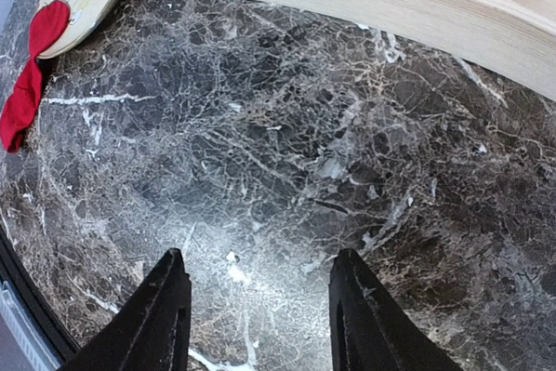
Euclidean distance to the sock at <50, 21> from fingertips (mm): 369
